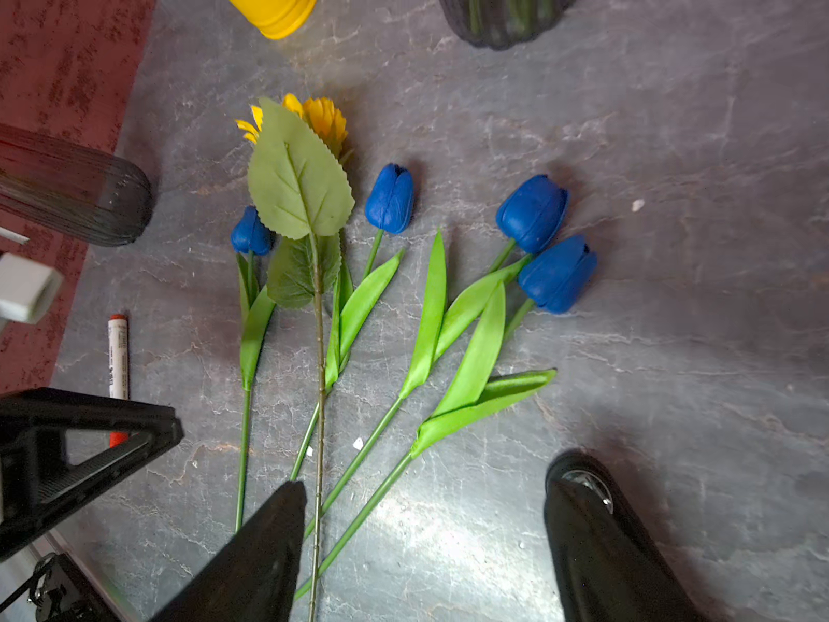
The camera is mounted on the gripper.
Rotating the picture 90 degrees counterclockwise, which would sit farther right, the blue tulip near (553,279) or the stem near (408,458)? the stem
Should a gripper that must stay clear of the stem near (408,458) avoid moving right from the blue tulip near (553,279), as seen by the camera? no
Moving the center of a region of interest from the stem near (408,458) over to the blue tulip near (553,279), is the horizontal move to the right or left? right
